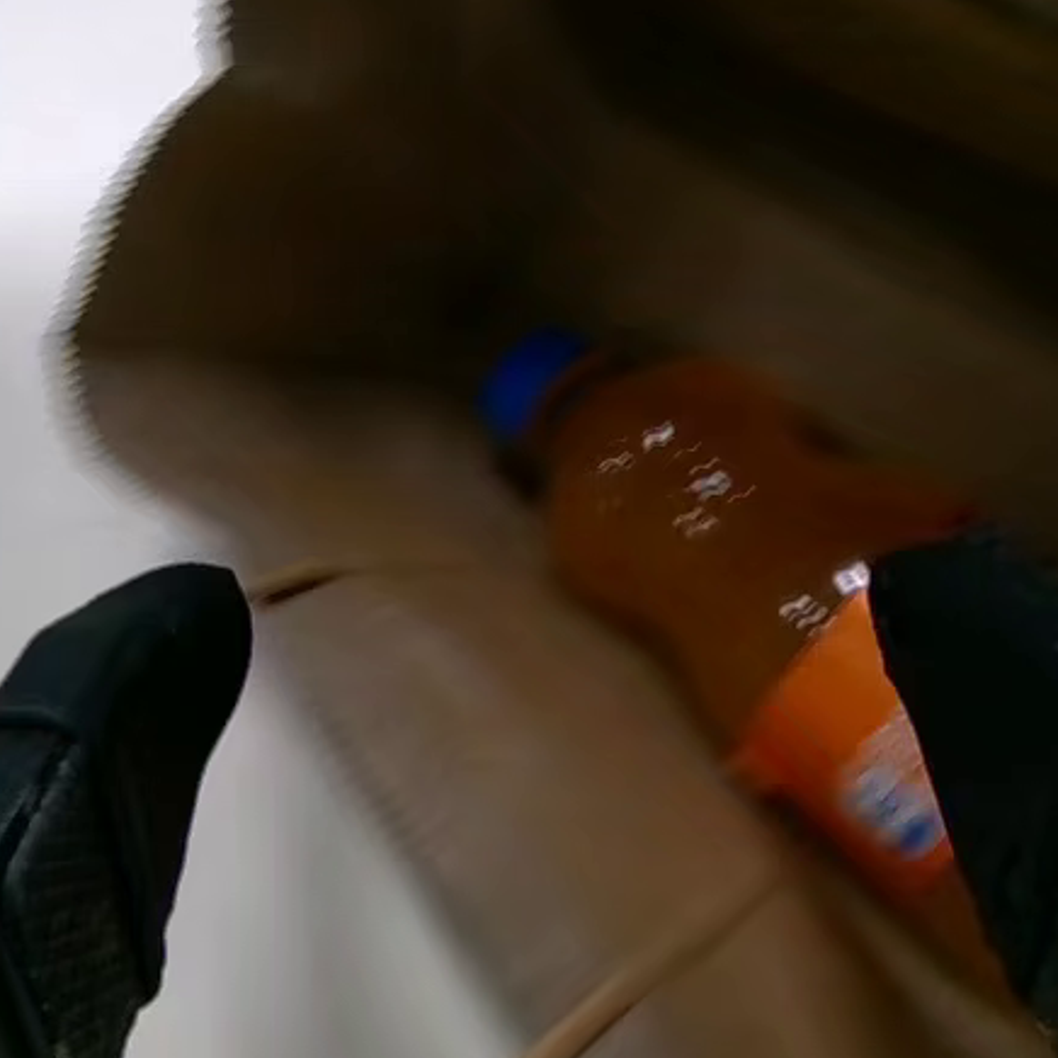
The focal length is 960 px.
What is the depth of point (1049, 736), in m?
0.070
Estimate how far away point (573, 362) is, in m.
0.194
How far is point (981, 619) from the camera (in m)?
0.078
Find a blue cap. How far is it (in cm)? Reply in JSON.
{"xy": [535, 365], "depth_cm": 19.6}
